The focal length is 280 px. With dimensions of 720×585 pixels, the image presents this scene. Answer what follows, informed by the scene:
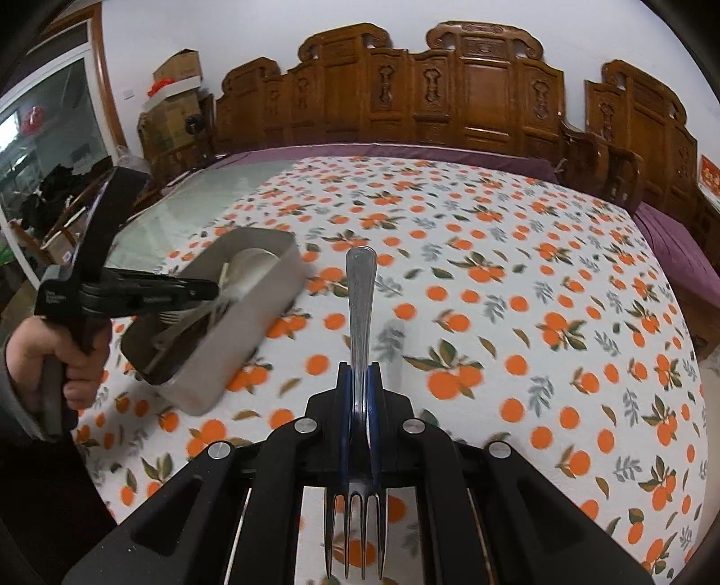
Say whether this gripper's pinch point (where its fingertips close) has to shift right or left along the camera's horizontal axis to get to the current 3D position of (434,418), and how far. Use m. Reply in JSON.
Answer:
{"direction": "right", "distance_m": 0.055}

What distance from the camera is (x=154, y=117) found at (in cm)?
120.9

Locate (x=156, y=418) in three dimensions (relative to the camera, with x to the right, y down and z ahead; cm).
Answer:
(-19.6, 11.2, 19.9)

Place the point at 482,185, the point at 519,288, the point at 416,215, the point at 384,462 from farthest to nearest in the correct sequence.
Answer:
the point at 482,185 > the point at 416,215 > the point at 519,288 > the point at 384,462

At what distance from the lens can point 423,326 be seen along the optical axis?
0.805 feet

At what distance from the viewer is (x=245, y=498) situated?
0.061m

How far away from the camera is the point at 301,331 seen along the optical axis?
0.850ft

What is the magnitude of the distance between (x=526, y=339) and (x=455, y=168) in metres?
0.442

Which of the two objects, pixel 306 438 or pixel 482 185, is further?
pixel 482 185

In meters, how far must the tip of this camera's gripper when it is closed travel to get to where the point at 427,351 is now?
0.113

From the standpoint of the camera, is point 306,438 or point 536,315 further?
point 536,315

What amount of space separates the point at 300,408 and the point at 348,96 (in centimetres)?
142.2

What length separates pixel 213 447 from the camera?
0.064 meters

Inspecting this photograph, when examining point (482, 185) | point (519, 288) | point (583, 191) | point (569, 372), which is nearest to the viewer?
point (569, 372)

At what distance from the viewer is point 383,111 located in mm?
1066

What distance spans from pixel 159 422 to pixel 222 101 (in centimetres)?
208.2

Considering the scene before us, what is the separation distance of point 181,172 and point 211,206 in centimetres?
138.2

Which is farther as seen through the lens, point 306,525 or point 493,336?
point 493,336

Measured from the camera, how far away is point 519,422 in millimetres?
168

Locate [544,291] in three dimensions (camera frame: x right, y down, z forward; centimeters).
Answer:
(20.3, -1.3, 25.3)

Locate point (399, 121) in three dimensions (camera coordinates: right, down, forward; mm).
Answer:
(190, -833, 1061)

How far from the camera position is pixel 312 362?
0.232 m

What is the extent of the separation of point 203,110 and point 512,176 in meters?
2.151

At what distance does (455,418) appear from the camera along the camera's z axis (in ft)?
0.596

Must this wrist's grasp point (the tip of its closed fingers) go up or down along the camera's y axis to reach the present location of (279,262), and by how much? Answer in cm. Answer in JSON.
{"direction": "up", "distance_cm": 7.6}

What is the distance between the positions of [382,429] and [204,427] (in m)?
0.193

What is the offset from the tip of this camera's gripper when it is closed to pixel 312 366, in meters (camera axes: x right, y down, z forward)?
(-0.040, 0.017, 0.101)
